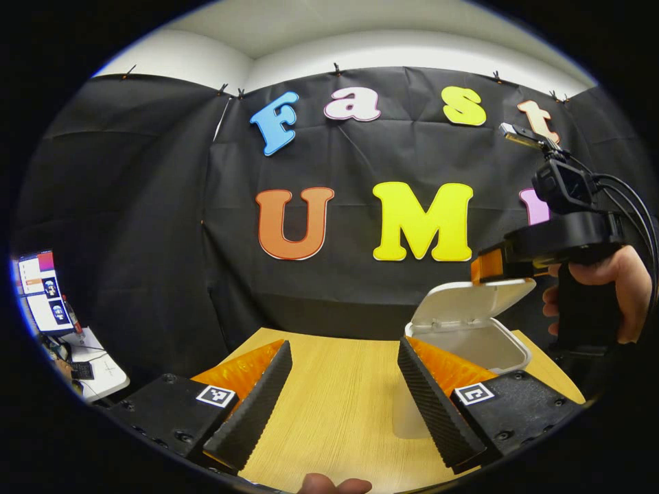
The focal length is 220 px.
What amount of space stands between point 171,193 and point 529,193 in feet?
4.337

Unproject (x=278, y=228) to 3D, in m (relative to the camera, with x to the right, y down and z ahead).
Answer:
(-0.184, -0.074, 0.771)

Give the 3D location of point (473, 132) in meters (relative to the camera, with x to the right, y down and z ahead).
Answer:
(0.515, -0.489, 0.572)

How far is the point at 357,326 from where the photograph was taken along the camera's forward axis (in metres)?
0.727

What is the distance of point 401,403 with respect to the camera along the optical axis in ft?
1.220

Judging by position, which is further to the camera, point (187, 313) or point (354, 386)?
point (187, 313)

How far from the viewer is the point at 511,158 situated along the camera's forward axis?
542 millimetres

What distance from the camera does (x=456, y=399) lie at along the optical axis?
55 millimetres

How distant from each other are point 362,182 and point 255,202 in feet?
1.325

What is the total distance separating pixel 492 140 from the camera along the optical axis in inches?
22.19

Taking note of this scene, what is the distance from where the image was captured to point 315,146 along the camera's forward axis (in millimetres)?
730

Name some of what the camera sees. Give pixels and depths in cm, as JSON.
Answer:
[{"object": "white garbage bin", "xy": [480, 342], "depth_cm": 30.1}]

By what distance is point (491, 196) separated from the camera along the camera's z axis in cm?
59.3

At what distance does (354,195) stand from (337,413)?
719 millimetres

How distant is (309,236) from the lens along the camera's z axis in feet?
2.463

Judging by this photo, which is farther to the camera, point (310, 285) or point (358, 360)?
point (310, 285)

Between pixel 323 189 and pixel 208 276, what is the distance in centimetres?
60.6

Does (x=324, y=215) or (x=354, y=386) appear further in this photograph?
(x=324, y=215)
